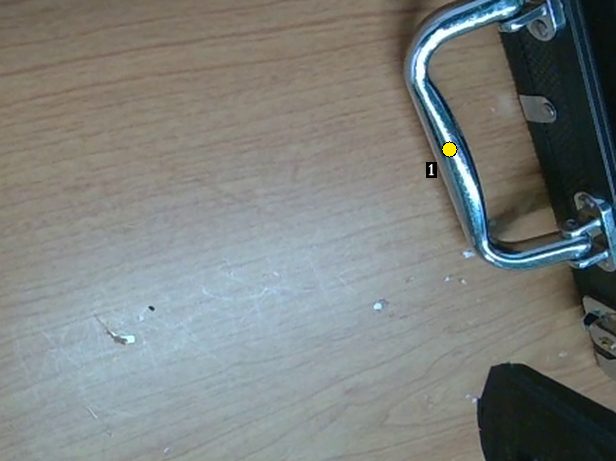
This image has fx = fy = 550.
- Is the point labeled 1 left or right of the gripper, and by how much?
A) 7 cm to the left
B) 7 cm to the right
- B
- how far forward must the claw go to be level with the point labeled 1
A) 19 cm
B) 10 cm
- B
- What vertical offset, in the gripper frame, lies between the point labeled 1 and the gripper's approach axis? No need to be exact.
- 1 cm up
